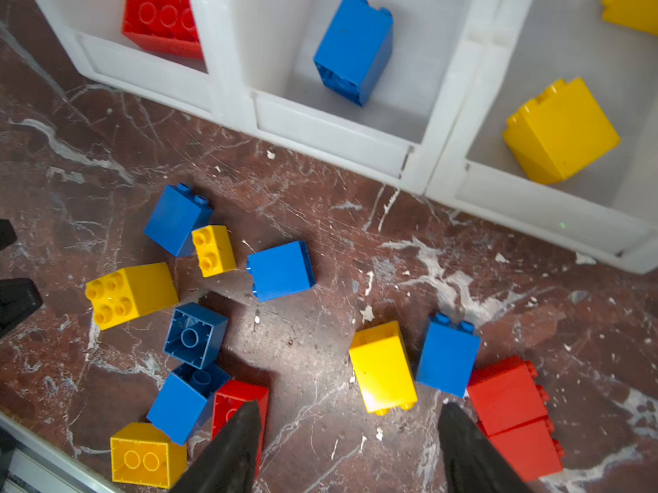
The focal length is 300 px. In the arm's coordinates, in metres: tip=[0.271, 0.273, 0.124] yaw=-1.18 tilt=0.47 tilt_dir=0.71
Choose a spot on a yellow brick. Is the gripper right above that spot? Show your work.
Yellow brick: pixel (127, 294)
Where the gripper would land: (374, 322)
Offset right in the picture ≈ -0.159 m
Offset up in the picture ≈ 0.018 m
Picture right, in the arm's axes = (cos(yaw), sin(yaw)) = (cos(-1.18), sin(-1.18)) = (0.381, -0.925)
Picture up, in the arm's axes = (-sin(yaw), cos(yaw)) = (0.925, 0.381)
Move = offset right × picture right + offset up × picture up = -0.159 × (0.381, -0.925) + 0.018 × (0.925, 0.381) = (-0.044, 0.154) m
Target = tip + move = (0.271, 0.273) + (-0.044, 0.154) = (0.227, 0.427) m
Distance to move = √((-0.044)² + 0.154²) = 0.160 m
Lined up (within 0.02 m)? 0.160 ≥ 0.02, so no
